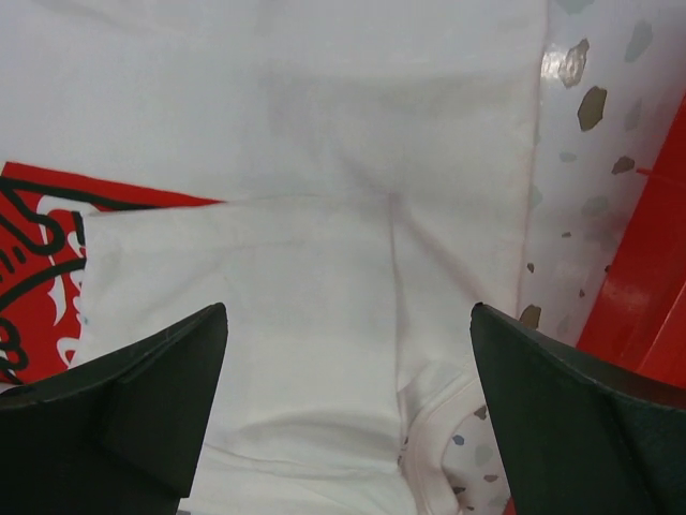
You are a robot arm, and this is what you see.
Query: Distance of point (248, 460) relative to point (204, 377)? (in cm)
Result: Approx. 22.4 centimeters
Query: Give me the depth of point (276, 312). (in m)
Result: Approx. 0.264 meters
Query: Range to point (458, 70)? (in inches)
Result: Approx. 8.0 inches
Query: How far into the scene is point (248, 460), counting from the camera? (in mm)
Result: Approx. 316 millimeters
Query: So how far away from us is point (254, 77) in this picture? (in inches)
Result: Approx. 8.4 inches
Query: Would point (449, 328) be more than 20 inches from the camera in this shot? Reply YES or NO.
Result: NO
